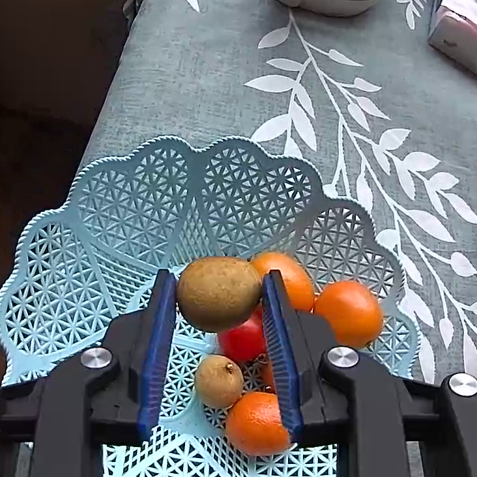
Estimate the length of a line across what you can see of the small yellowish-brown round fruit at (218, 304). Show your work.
Physical size ~ 2.4 cm
Opposite edges: (218, 257), (218, 332)
Size in pixels = 332 - 257 = 75 px
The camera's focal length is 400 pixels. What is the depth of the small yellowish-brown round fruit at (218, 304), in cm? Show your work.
Distance from the camera = focal length * physical size / size in pixels = 400 * 2.4 / 75 = 12.8 cm
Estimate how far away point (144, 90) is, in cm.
28.7
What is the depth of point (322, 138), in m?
0.296
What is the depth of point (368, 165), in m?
0.293
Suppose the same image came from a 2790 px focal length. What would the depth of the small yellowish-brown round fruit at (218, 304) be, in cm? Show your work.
Distance from the camera = focal length * physical size / size in pixels = 2790 * 2.4 / 75 = 89.3 cm
